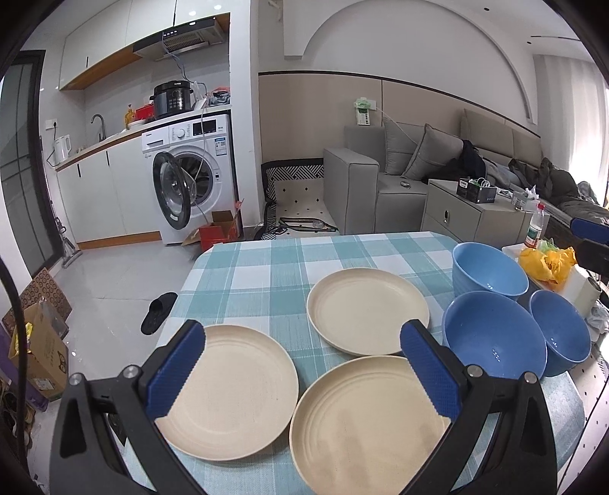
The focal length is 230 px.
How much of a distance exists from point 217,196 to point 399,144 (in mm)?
1379

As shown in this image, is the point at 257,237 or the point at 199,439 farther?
the point at 257,237

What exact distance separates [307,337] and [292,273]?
0.535 ft

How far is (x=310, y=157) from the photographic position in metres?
1.86

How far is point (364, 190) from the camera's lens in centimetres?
125.1

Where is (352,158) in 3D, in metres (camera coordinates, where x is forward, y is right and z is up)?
(1.308, 0.300, 0.570)

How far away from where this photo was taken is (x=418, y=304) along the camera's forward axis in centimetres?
35.1

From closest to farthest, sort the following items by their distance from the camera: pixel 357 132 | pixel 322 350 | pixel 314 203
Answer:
pixel 322 350, pixel 357 132, pixel 314 203

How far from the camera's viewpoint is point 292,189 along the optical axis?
1982 mm

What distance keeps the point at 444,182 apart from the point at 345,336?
1.07m

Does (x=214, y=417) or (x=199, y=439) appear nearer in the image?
(x=199, y=439)

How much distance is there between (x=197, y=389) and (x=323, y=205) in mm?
1918

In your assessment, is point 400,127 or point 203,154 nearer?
point 203,154

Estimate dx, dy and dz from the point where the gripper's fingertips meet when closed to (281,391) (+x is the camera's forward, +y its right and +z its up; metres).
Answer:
(0.111, -0.024, -0.129)

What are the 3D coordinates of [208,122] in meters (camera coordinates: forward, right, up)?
(1.146, -0.553, 0.769)

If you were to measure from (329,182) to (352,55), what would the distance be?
1.18m

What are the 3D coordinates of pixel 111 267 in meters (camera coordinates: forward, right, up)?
(1.282, -1.391, -0.110)

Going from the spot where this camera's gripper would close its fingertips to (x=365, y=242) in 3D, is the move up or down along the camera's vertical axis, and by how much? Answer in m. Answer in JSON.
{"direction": "up", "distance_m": 0.061}

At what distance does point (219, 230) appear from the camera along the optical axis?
1198 millimetres

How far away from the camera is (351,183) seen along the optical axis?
4.022ft

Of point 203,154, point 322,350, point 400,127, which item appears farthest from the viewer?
point 400,127

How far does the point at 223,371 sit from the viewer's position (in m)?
0.27

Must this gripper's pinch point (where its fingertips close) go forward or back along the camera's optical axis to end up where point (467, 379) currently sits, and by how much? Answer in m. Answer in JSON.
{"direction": "back", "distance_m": 0.073}

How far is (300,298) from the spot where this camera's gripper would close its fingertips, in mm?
277

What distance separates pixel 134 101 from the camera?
4.493 ft

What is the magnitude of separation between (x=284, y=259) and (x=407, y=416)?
0.39 m

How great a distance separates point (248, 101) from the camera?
1146 millimetres
